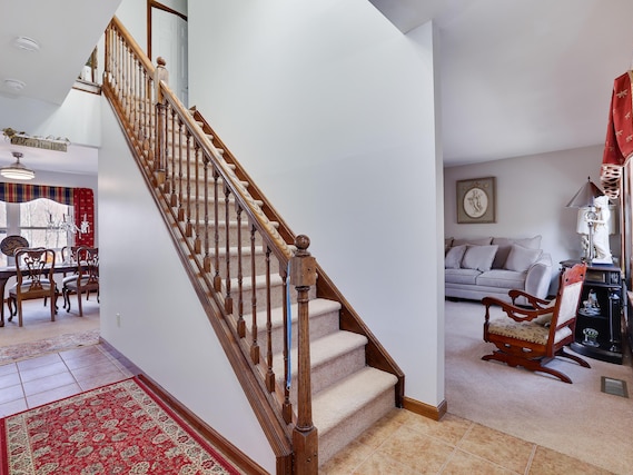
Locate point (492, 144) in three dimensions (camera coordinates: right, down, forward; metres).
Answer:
(2.63, -1.40, 5.13)

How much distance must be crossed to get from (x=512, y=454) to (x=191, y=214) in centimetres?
259

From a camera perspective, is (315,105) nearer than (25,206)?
Yes

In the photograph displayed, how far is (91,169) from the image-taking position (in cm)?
677

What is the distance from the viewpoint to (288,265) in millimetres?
1507

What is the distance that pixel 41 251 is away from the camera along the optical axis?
188 inches

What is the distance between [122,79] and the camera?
3.25 m

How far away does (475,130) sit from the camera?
4.44 metres

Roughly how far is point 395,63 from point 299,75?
37.3 inches

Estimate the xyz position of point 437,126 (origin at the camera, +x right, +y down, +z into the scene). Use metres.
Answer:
(0.73, -0.67, 2.06)

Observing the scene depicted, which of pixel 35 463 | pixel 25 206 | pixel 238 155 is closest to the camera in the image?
pixel 35 463

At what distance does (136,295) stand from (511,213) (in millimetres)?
6008

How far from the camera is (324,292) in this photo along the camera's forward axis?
2658 mm

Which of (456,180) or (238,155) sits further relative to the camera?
(456,180)

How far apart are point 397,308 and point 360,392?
0.57 m

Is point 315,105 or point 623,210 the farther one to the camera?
point 623,210

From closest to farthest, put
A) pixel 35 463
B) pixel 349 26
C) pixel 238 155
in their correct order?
1. pixel 35 463
2. pixel 349 26
3. pixel 238 155

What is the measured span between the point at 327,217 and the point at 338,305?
26.4 inches

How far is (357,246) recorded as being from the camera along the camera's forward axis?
2.44 meters

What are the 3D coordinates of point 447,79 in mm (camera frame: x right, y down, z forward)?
(1158, -1397, 3018)

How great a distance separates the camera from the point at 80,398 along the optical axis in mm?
2422

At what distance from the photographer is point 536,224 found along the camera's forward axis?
19.0 feet

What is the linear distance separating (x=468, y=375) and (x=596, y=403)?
80 centimetres
